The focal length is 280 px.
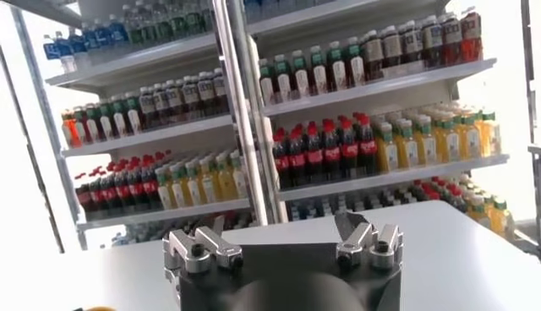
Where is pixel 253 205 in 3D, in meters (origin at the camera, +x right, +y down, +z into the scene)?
(-0.077, 0.179, 1.073)

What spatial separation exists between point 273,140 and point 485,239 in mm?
836

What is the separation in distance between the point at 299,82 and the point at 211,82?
0.38 meters

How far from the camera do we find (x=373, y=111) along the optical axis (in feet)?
4.64

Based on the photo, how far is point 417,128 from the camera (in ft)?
3.55

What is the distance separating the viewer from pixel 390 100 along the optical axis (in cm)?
139.0

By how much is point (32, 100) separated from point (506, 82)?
2.92m

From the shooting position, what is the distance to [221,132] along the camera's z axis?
150.8 centimetres

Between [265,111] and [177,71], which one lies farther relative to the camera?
[177,71]

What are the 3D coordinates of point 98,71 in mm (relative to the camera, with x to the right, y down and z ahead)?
(-820, -410, 1304)

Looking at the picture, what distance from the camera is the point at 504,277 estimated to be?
0.35m

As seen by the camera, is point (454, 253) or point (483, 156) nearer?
point (454, 253)

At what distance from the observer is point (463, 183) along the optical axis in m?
1.24

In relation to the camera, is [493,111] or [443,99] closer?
[493,111]

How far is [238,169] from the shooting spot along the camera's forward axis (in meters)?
1.20

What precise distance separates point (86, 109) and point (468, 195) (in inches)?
67.39

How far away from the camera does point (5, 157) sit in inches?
84.21

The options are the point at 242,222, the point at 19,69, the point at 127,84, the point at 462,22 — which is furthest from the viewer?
the point at 19,69

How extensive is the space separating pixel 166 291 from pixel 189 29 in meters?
1.10

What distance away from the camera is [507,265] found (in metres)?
0.36

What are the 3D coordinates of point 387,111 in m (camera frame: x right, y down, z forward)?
(0.575, -0.241, 1.409)

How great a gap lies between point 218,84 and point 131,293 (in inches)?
35.46

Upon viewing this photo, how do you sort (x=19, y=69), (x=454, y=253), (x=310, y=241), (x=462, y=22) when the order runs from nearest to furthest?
(x=454, y=253), (x=310, y=241), (x=462, y=22), (x=19, y=69)
